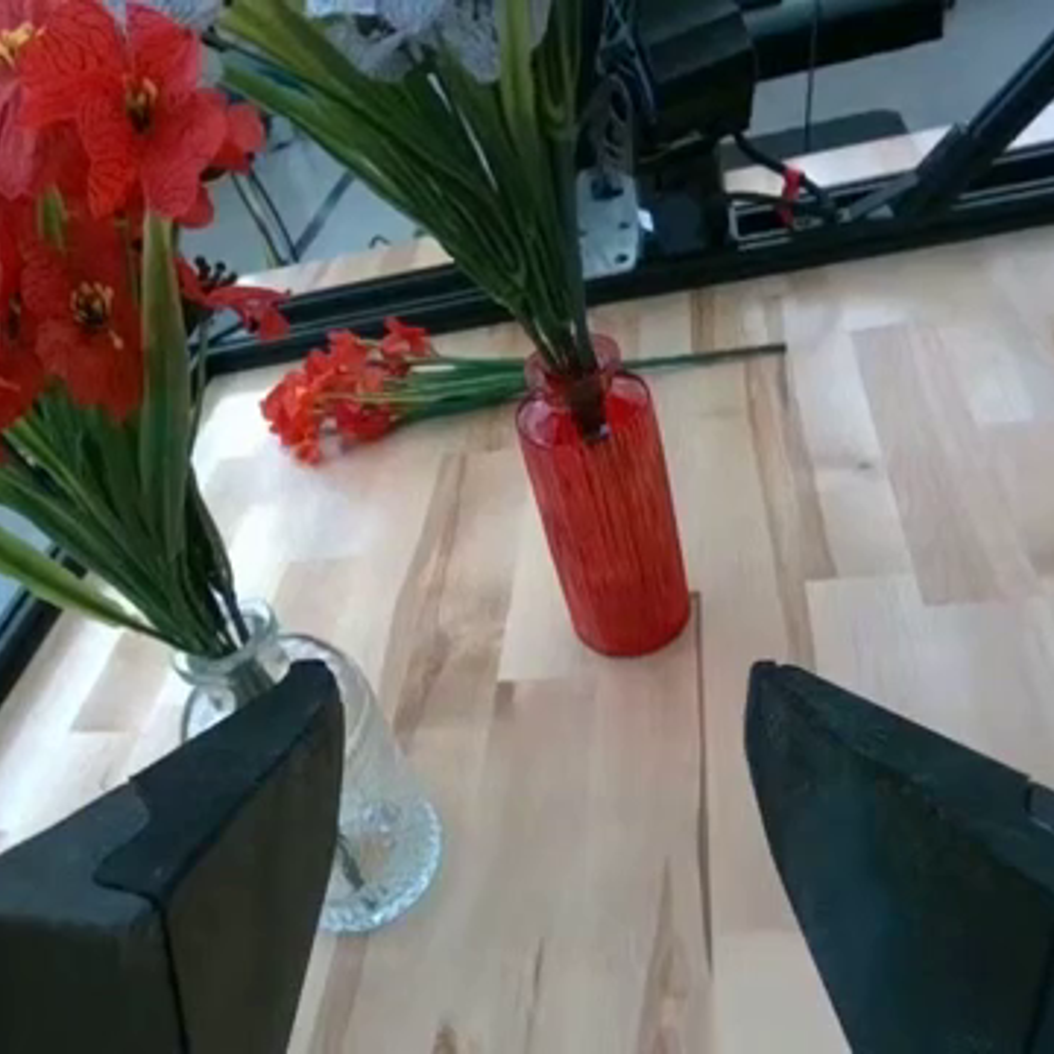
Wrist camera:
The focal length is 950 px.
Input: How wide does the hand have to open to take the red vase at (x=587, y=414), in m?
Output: 0.049 m
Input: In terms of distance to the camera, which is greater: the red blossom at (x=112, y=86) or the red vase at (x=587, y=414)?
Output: the red vase
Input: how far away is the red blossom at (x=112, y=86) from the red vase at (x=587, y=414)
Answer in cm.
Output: 22.3 cm
